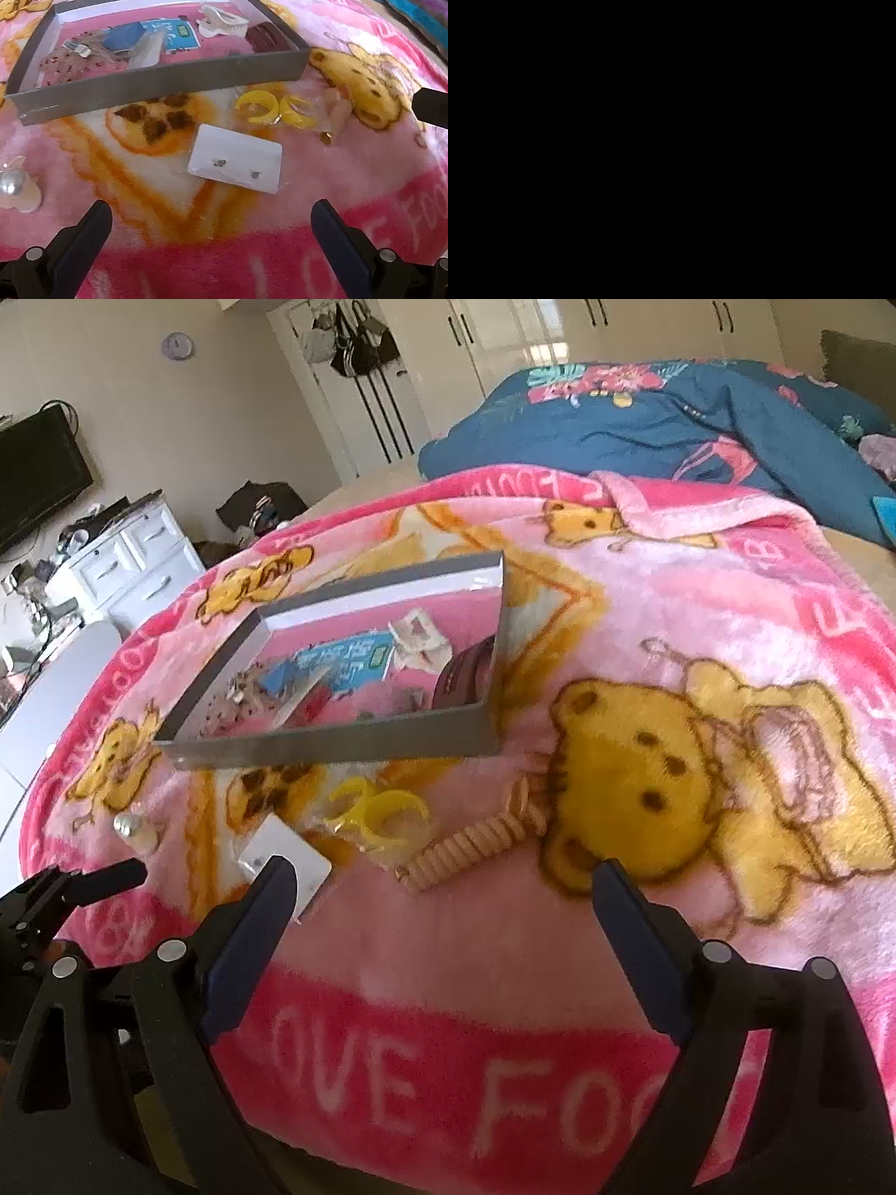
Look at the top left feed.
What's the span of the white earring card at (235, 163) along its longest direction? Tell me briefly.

I'd put the white earring card at (235, 163) at 0.065 metres.

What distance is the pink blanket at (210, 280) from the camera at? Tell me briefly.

Roughly 0.129 metres.

